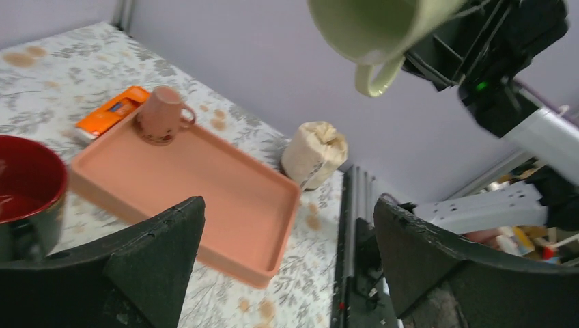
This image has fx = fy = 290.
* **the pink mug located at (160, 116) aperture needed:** 9.8 cm
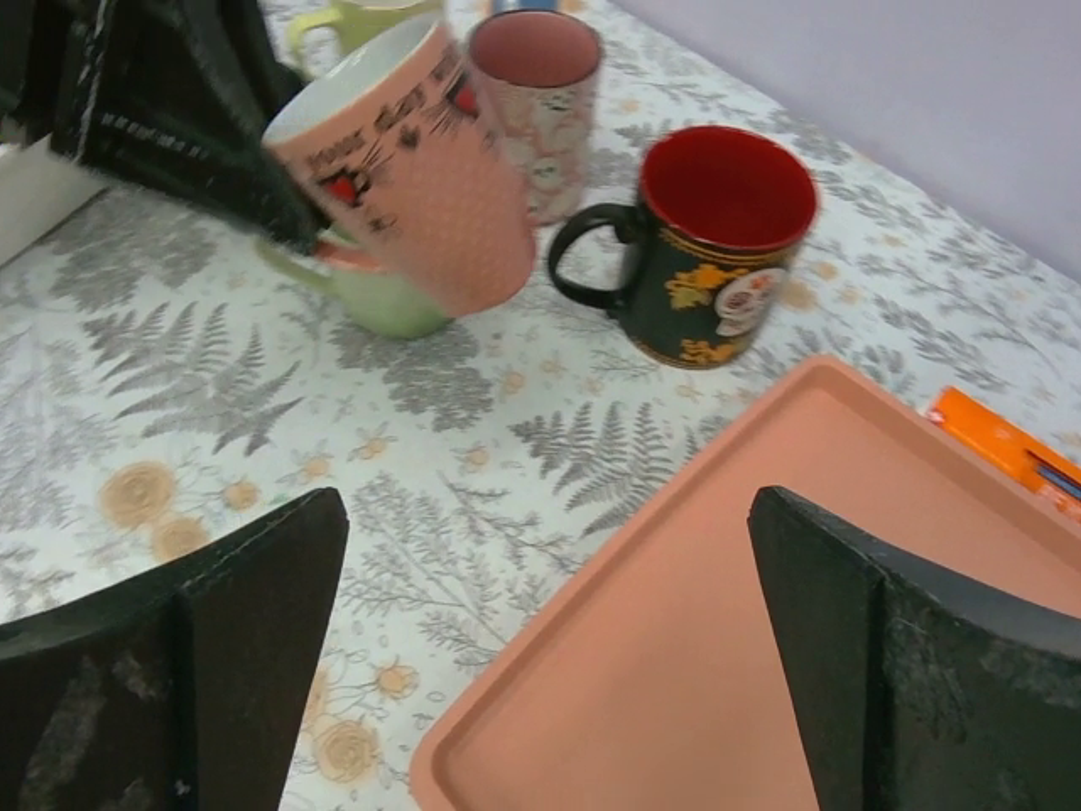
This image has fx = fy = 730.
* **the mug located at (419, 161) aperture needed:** 5.8 cm
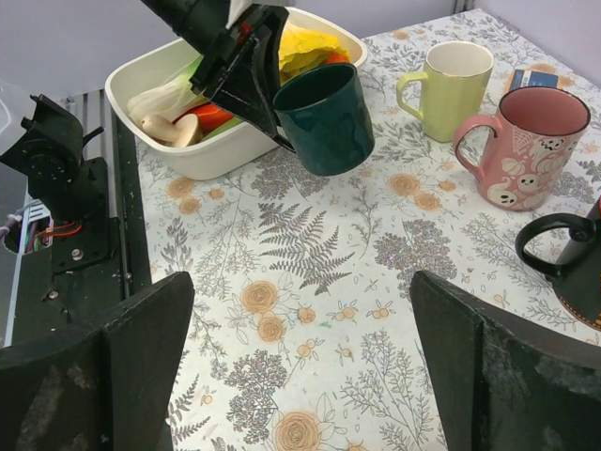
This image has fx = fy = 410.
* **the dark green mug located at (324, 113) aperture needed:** 8.2 cm
